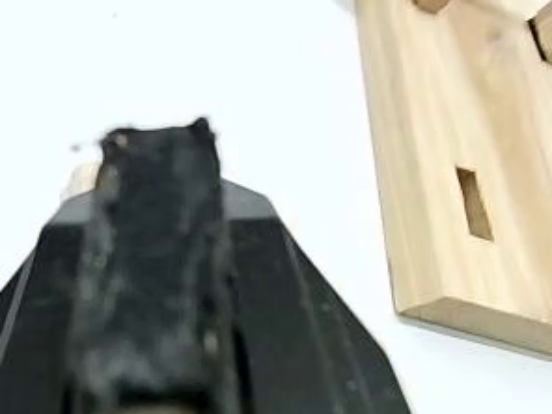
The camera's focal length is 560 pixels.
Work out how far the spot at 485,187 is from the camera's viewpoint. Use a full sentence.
Looking through the camera, the spot at 485,187 is about 0.256 m away.
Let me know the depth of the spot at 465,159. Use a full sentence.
The estimated depth of the spot at 465,159 from the camera is 0.261 m.
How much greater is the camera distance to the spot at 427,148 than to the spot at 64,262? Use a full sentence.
The depth of the spot at 427,148 minus the depth of the spot at 64,262 comes out to 0.182 m.
